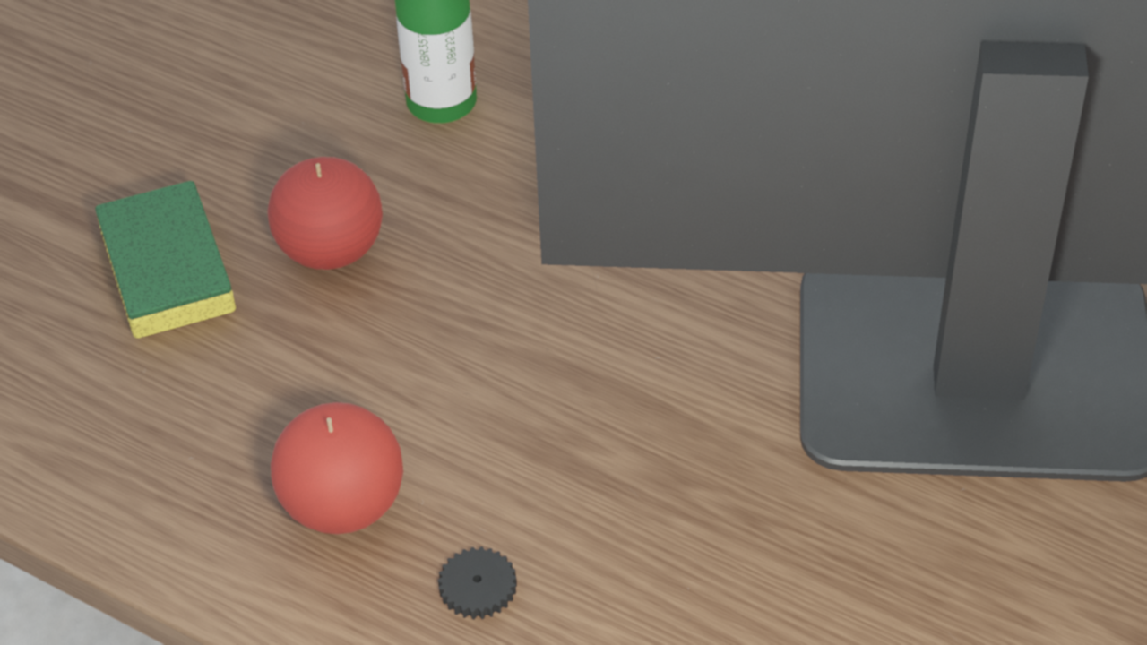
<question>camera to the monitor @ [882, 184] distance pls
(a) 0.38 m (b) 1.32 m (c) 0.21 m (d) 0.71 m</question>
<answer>b</answer>
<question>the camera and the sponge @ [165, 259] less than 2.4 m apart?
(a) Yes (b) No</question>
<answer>a</answer>
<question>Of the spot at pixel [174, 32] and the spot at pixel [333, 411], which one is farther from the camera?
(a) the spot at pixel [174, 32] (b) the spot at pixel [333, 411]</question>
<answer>a</answer>
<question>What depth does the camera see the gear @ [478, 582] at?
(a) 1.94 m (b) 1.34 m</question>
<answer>b</answer>
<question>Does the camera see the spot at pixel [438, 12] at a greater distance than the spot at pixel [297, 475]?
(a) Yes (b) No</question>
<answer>a</answer>
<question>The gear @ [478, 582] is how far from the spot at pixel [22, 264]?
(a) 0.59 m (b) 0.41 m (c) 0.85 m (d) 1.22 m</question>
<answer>b</answer>
